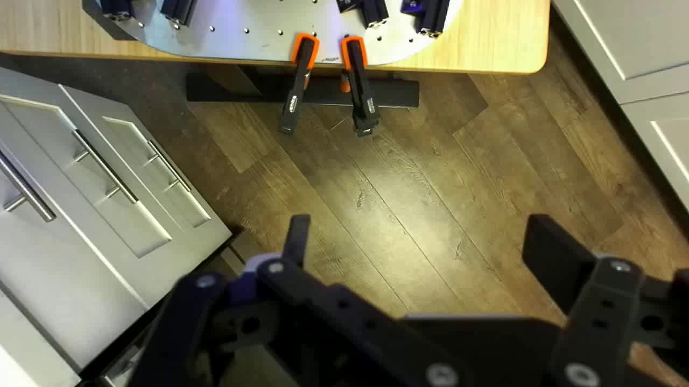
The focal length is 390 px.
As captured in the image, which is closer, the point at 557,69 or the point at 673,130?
the point at 673,130

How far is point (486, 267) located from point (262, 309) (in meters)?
1.319

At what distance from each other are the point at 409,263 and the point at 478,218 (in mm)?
272

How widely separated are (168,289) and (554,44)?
1.331m

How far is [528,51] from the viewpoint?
0.488 m

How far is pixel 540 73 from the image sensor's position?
1289 millimetres

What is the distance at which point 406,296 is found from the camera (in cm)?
130.4

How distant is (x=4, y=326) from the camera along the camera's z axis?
329 mm

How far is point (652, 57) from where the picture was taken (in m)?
1.042

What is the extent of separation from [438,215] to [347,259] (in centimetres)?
33.0

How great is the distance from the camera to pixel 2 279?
36.4cm

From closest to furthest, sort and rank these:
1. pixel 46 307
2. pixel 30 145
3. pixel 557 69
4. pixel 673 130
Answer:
pixel 46 307 < pixel 30 145 < pixel 673 130 < pixel 557 69

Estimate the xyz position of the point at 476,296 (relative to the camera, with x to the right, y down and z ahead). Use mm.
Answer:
(433, 342, 1323)

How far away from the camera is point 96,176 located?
66.0 cm

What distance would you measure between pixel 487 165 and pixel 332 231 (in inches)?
21.76

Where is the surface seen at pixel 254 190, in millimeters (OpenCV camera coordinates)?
(-288, -12, 1238)

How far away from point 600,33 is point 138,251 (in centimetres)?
130.8

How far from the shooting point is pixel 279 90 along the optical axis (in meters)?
1.194

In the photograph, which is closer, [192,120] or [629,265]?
[629,265]

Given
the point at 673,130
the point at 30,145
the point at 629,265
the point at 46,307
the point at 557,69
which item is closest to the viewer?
the point at 629,265

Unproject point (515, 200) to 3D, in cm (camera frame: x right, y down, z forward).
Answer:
(56.1, 1.9, 131.0)

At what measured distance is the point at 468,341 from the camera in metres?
0.089
